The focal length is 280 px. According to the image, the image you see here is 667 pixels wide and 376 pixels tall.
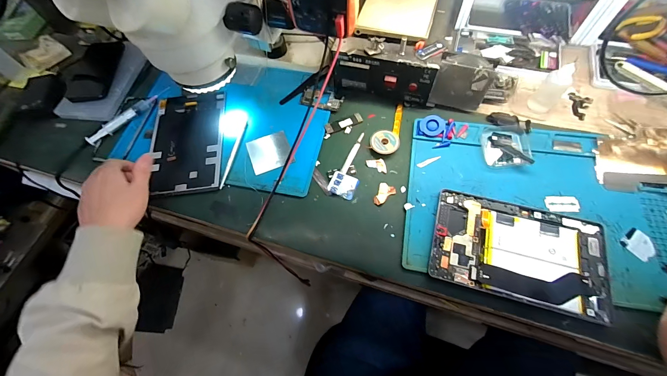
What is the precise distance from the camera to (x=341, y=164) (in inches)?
17.63

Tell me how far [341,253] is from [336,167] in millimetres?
135

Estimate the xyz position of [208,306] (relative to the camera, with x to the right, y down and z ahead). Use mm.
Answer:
(-464, 440, 1057)

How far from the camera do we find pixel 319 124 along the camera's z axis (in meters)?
0.481

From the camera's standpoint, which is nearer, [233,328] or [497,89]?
[497,89]

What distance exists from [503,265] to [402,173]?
0.179 meters

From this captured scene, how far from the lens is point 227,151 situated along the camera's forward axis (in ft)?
1.531

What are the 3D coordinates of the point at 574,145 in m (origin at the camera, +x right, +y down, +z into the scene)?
(0.359, -0.063, 0.425)

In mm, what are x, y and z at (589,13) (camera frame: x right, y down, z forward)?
(426, -289, 473)

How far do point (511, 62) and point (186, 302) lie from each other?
1241 millimetres

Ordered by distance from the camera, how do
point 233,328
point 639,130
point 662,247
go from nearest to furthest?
point 662,247 < point 639,130 < point 233,328

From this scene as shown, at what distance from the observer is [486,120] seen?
460 mm

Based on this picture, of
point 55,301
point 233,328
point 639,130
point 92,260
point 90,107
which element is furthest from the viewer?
point 233,328

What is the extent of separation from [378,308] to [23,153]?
2.320 ft

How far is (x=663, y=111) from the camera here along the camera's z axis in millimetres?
440

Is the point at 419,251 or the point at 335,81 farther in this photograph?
the point at 335,81

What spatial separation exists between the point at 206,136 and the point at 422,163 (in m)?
0.356

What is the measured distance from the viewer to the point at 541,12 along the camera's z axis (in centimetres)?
54.6

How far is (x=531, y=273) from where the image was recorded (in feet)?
1.147

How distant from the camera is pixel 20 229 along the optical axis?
68.0 cm

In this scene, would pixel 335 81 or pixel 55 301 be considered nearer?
pixel 55 301

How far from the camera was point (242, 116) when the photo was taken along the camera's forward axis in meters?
0.497

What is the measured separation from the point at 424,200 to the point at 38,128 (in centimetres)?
67.7
